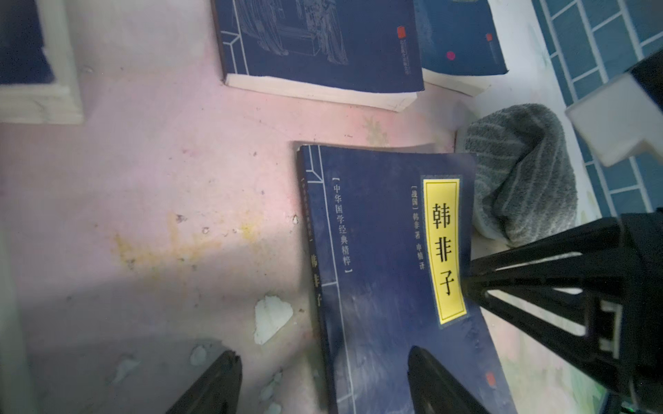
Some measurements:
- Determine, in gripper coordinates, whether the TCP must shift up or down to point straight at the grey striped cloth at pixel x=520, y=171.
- up
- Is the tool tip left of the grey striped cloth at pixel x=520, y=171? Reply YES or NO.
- YES
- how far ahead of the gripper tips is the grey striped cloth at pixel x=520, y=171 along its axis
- 13.1 centimetres
